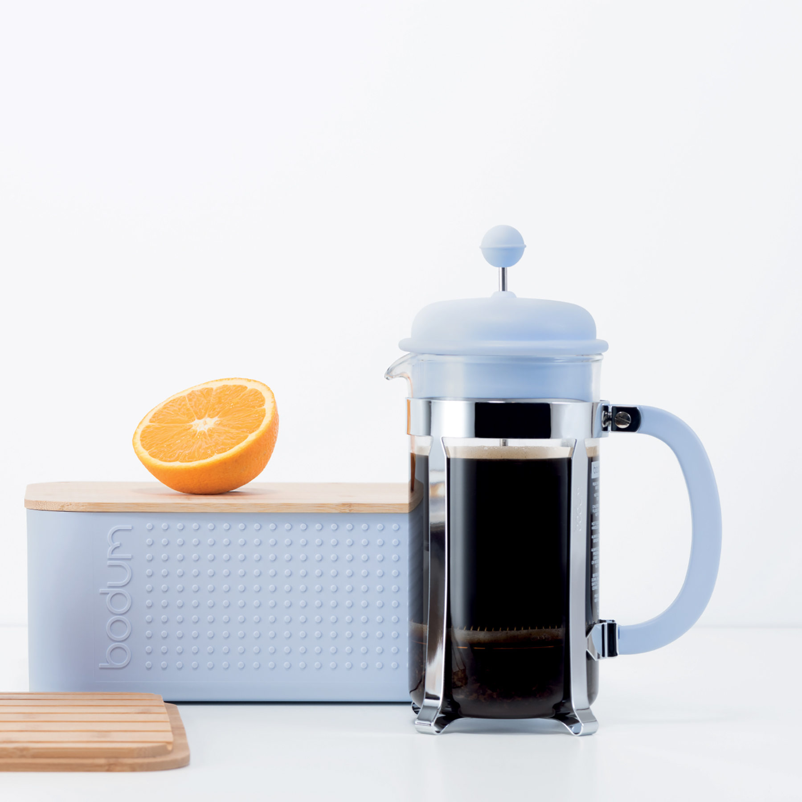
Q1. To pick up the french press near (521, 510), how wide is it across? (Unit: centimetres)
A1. around 14.5 cm

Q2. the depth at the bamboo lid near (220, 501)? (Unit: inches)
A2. around 32.4 in

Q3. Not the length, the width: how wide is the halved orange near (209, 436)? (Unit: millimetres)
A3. around 78 mm

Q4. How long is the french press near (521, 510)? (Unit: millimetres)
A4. around 236 mm

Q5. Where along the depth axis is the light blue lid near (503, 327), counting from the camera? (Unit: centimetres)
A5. around 75.0 cm

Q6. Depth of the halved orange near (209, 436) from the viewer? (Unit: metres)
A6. around 0.857 m

